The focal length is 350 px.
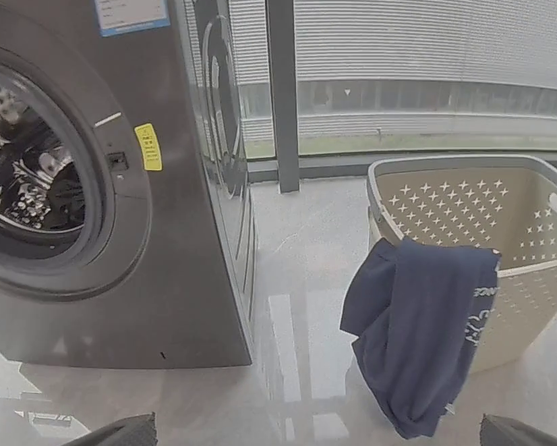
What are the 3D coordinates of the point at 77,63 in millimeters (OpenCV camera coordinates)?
(-201, -159, 309)

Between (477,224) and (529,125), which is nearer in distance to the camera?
(477,224)

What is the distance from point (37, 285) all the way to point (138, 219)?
259 mm

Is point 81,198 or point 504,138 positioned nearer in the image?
point 81,198

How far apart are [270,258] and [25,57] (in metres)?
0.711

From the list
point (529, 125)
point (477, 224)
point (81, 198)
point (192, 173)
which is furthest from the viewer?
point (529, 125)

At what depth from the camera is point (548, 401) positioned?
519mm

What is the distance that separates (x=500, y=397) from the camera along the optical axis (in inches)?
21.66

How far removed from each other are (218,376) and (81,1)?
64.0cm

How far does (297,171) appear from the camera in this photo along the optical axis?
1.120 meters

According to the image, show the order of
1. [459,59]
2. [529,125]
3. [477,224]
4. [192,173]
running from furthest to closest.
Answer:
[529,125] → [459,59] → [477,224] → [192,173]

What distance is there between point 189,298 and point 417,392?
362 mm

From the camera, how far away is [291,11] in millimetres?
834

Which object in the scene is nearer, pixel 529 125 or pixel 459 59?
pixel 459 59

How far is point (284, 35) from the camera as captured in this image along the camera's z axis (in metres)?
0.867

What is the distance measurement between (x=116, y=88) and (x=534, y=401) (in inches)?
33.12

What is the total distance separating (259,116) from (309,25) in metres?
0.328

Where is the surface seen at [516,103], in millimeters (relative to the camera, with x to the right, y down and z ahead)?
(900, -473, 1133)

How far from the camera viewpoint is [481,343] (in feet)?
1.706

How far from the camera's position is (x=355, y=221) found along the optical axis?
1.018m

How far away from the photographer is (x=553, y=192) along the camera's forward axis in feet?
1.766

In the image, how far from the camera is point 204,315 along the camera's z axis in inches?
21.55

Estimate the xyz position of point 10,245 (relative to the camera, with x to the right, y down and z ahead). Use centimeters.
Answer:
(-43.9, 3.1, 49.6)
